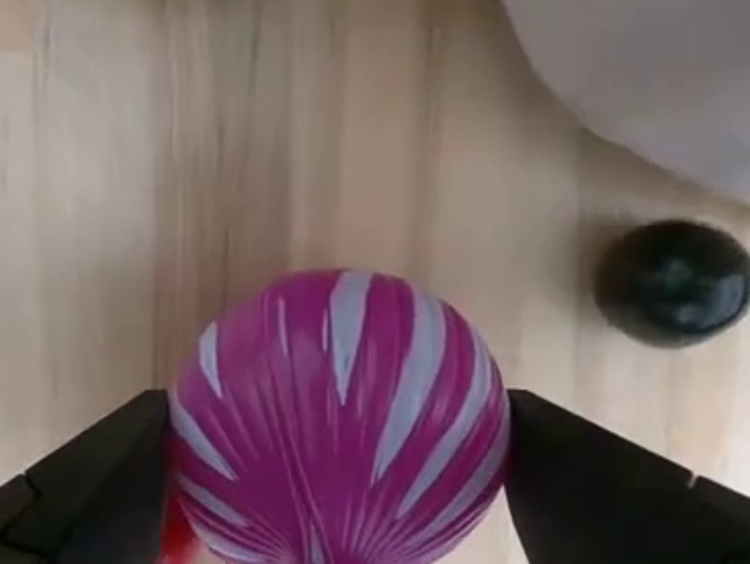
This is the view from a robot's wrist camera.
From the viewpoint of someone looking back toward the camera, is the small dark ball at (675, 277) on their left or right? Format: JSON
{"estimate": "left"}

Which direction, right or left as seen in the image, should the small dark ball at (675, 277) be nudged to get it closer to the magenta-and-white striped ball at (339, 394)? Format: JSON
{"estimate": "left"}

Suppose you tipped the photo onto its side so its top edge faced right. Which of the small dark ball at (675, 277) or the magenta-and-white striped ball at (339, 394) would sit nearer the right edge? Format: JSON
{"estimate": "the small dark ball"}

